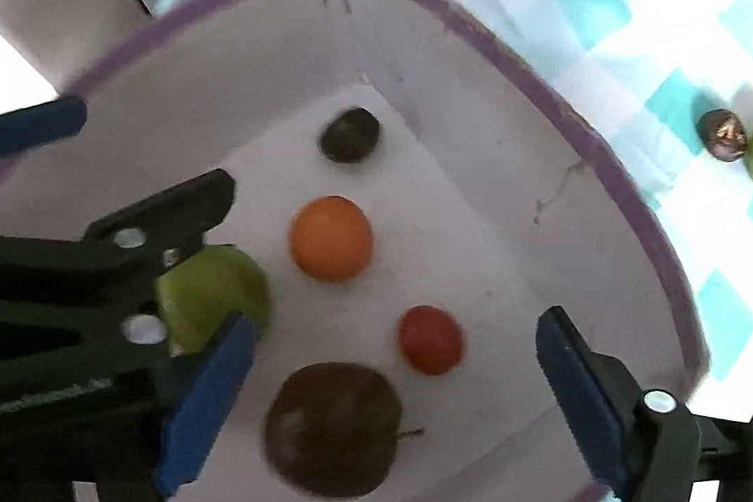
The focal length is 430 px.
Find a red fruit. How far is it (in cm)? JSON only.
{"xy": [430, 340], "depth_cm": 19.6}
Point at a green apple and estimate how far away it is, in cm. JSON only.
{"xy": [219, 281], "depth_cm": 18.5}
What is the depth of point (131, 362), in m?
0.071
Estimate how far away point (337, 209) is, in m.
0.214
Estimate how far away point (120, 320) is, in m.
0.080
